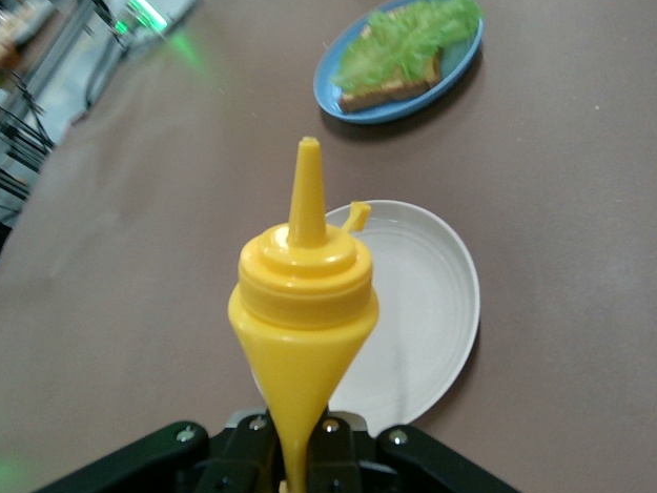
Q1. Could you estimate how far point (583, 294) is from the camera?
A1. About 0.271 m from the camera.

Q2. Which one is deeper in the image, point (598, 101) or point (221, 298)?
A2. Point (221, 298) lies farther out.

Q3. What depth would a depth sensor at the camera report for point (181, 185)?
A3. It's roughly 0.577 m from the lens.

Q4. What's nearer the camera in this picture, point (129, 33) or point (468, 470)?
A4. Point (468, 470) sits closer.

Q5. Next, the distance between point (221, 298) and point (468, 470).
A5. Straight line: 0.366 m.

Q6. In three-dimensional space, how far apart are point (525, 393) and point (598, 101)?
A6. Estimated: 0.249 m.

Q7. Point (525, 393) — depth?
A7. It's about 0.260 m away.

